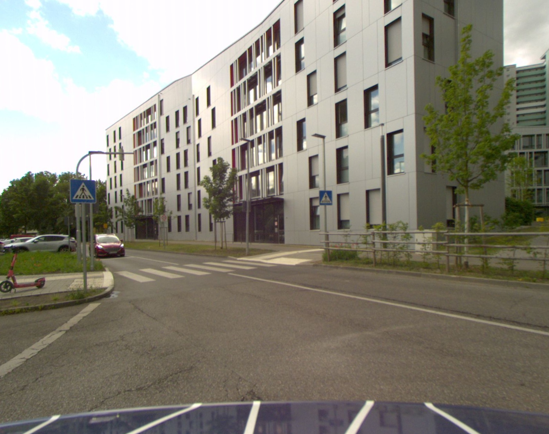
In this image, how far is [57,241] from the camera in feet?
77.9

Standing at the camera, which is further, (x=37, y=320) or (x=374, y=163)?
(x=374, y=163)

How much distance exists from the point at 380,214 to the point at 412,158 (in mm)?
3426

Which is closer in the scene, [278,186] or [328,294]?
[328,294]

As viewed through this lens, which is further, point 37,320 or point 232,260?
point 232,260

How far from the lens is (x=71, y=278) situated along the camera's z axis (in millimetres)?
11894

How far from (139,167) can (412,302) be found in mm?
54406

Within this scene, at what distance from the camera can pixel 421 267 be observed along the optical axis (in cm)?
1021

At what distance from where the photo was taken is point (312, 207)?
2330cm

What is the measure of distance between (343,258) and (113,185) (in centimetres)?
6121

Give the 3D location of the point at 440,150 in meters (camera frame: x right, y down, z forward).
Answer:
(4.86, -1.96, 10.27)

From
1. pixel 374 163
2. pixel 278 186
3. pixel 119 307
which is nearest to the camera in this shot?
pixel 119 307

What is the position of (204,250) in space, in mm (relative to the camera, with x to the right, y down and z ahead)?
(-5171, 2422, 24173)

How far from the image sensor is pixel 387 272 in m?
10.5

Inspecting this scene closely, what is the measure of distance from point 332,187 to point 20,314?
692 inches

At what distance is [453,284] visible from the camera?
8.61 meters

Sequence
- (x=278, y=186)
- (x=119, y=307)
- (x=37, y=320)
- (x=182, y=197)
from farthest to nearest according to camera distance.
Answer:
(x=182, y=197)
(x=278, y=186)
(x=119, y=307)
(x=37, y=320)

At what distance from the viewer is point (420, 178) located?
16.8 metres

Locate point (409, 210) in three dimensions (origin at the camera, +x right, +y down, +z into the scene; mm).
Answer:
(6616, -313, 16918)

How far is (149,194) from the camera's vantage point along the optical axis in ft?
174

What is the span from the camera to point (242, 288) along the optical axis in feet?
30.8

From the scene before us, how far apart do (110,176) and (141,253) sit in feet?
146

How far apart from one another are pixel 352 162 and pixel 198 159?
2541 centimetres
